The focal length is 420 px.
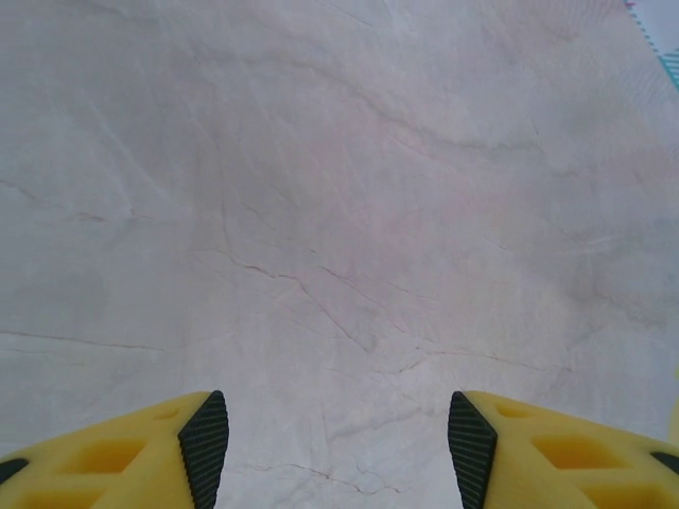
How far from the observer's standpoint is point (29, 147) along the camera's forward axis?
0.517ft

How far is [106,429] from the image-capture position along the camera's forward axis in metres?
0.072

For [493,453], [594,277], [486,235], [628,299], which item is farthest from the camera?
[628,299]

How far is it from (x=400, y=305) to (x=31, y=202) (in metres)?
0.188

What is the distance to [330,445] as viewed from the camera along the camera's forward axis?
0.216 meters

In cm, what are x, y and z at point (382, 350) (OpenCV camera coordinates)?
(2.8, 5.4, 24.0)

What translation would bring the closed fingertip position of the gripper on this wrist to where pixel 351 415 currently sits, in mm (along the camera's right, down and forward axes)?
(9, 51, 132)

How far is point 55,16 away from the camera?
16.6 cm

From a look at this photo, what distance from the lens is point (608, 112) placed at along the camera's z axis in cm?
42.4

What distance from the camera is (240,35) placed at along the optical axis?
209 mm

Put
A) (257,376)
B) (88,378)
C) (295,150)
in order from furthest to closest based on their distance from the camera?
(295,150), (257,376), (88,378)

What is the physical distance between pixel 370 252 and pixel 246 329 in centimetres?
8.5

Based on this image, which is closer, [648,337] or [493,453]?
[493,453]

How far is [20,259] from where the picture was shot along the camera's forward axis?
15.3 cm

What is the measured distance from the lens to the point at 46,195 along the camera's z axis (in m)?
0.159

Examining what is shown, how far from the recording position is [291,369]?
20.8 cm

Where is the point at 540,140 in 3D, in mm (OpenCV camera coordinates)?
(175, -98, 350)

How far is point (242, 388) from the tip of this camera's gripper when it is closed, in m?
0.113

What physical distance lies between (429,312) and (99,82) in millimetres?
212

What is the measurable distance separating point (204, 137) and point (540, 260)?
273mm

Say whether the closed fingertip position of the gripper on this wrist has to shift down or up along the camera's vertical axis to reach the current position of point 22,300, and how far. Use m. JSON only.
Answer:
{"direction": "up", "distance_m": 0.019}

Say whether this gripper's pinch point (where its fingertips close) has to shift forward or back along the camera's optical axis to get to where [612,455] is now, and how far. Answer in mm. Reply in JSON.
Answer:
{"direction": "back", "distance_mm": 30}

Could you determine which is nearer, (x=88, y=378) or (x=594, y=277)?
(x=88, y=378)

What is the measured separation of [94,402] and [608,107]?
0.506 meters

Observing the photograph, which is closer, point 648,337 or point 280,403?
point 280,403

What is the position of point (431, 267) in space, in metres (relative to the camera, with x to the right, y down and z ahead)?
(0.063, 0.008, 0.267)

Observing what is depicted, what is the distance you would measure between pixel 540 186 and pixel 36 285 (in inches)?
13.68
